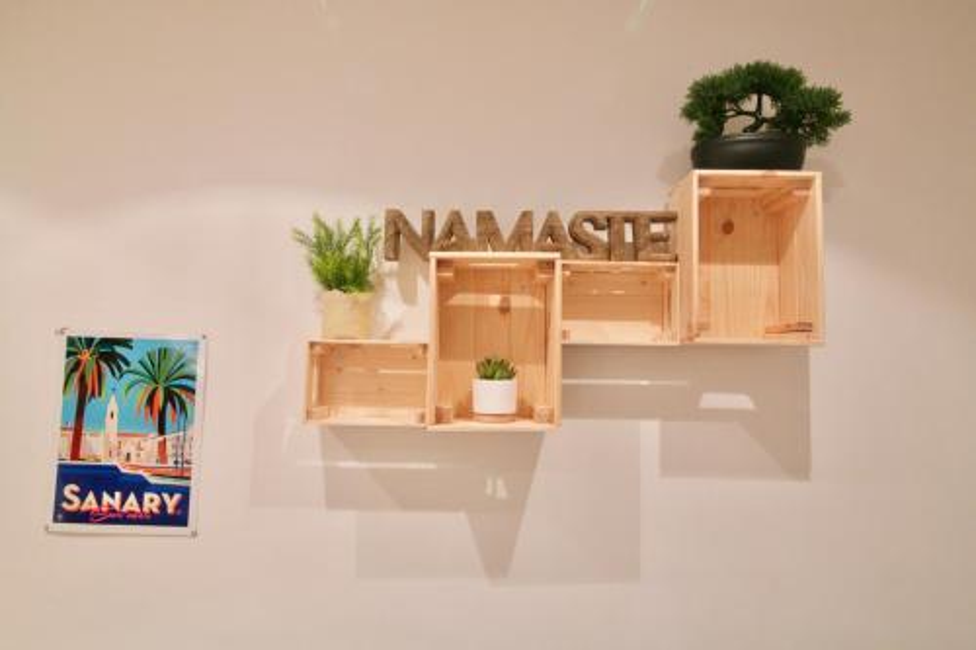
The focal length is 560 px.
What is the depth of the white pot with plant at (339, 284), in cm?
140.8
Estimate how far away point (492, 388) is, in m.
1.325
